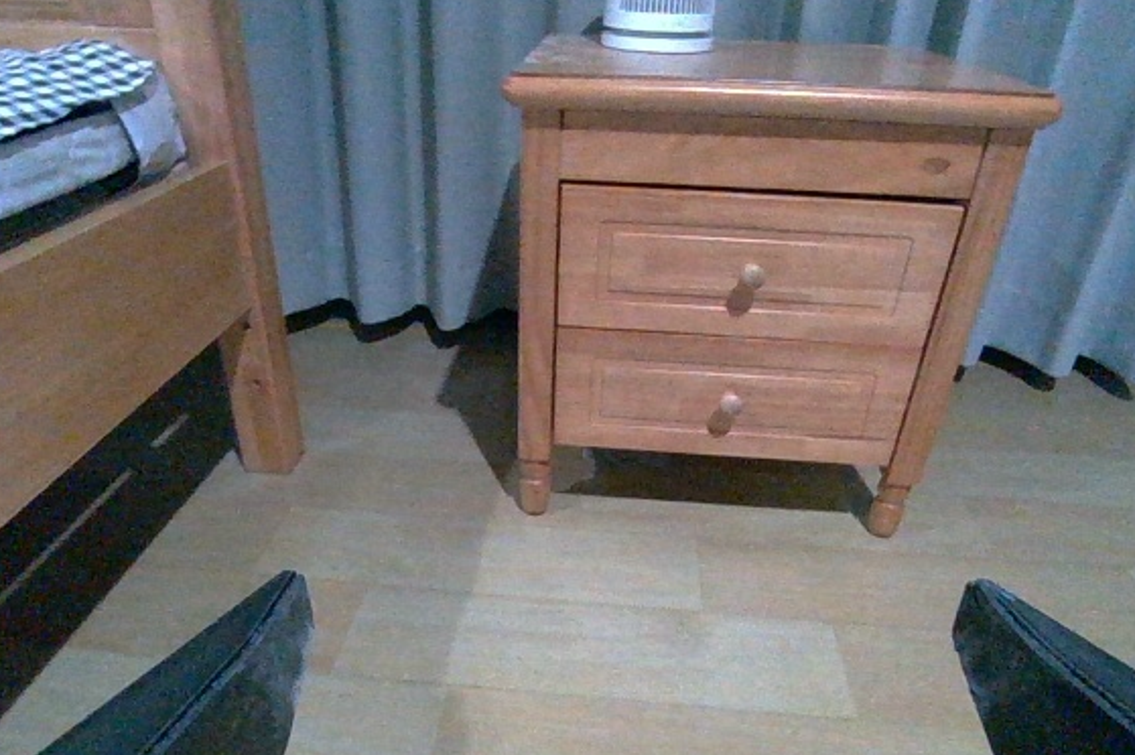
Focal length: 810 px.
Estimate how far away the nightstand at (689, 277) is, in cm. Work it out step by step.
Real size ≈ 42.7 cm
Edge pixels: (523, 267), (979, 297)
Apparent size = √((979 - 523)² + (297 - 267)²) = 457 px
Distance = focal length · real size / apparent size = 810 · 42.7 / 457 = 75.7 cm
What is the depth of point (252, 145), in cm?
80.5
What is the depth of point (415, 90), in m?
1.093
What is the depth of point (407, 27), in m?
1.054
